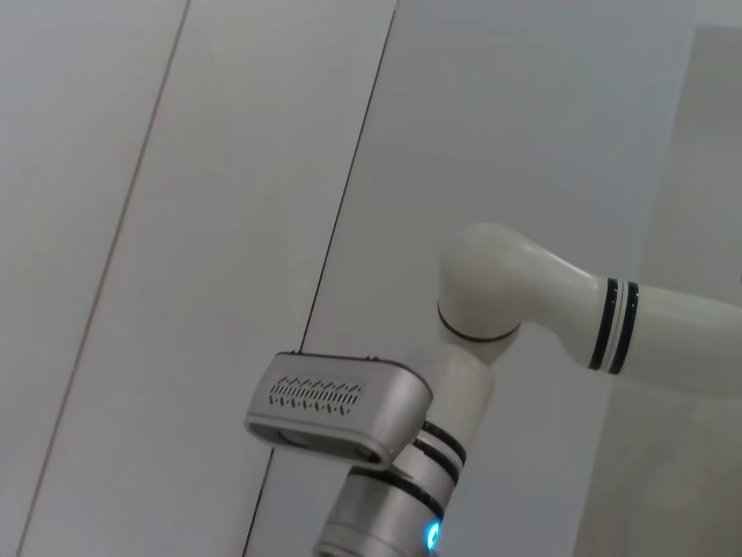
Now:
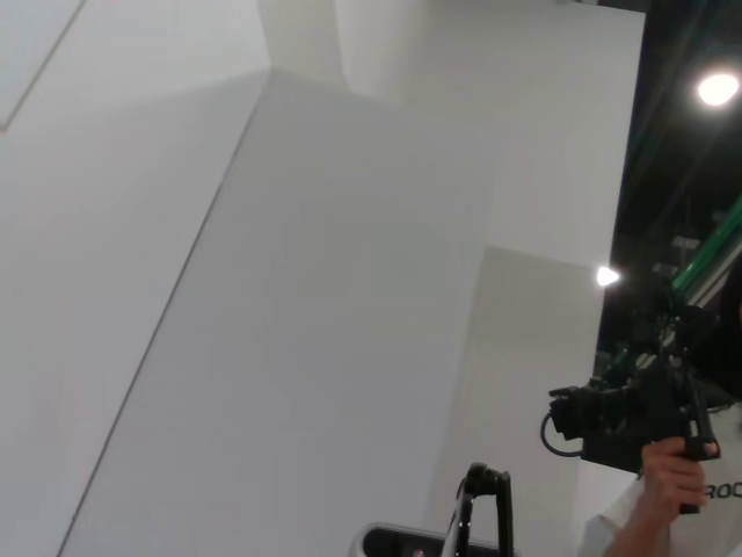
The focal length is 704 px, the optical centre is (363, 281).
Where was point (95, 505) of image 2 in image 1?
[319, 331]
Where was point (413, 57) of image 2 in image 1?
out of view
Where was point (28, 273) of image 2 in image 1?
[231, 139]
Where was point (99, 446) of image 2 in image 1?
[315, 282]
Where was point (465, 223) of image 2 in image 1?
[668, 15]
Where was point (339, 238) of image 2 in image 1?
[522, 54]
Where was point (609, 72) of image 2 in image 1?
out of view
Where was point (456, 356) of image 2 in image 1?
[659, 170]
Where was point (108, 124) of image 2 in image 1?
out of view
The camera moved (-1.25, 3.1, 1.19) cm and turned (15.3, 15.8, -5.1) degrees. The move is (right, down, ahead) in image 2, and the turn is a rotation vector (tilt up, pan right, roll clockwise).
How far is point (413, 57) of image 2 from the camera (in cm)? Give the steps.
Match in image 1: out of view, so can't triangulate
Depth ≈ 218.0 cm
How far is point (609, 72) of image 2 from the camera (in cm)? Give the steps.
Match in image 1: out of view, so can't triangulate
Depth ≈ 219.0 cm
